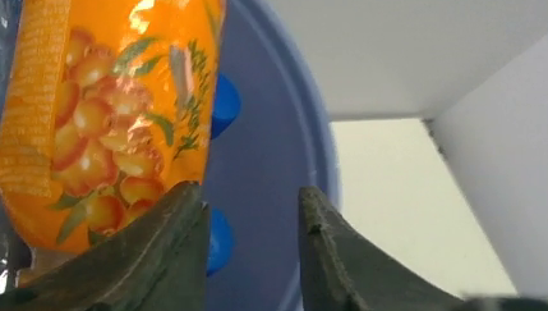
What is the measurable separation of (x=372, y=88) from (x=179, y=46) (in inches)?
21.78

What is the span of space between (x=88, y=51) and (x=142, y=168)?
3.3 cm

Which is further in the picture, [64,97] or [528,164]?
[528,164]

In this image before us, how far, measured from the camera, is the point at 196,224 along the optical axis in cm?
12.1

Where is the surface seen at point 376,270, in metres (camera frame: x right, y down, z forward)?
(0.016, 0.018, 0.088)

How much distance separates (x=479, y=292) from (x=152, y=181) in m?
0.638

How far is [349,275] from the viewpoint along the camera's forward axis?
85mm

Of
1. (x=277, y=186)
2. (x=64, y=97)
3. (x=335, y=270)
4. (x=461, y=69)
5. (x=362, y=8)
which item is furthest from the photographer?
(x=461, y=69)

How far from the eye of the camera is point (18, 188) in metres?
0.140

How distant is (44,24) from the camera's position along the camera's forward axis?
0.145 m

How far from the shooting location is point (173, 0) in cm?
14.7

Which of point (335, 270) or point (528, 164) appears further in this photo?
point (528, 164)

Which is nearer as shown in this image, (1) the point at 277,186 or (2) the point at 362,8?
(1) the point at 277,186

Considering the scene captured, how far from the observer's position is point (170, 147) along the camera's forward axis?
0.474ft

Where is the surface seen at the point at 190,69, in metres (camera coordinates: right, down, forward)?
(-0.023, -0.023, 0.150)

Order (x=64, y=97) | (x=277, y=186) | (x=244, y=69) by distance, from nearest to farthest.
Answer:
(x=64, y=97), (x=277, y=186), (x=244, y=69)

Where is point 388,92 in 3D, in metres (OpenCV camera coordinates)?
(0.147, -0.081, 0.708)

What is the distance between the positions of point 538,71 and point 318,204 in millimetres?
730

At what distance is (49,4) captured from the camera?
0.145 m

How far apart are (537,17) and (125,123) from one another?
0.662 metres

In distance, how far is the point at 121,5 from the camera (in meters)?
0.141

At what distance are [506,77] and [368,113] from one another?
0.216 m

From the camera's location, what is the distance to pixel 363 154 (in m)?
0.704
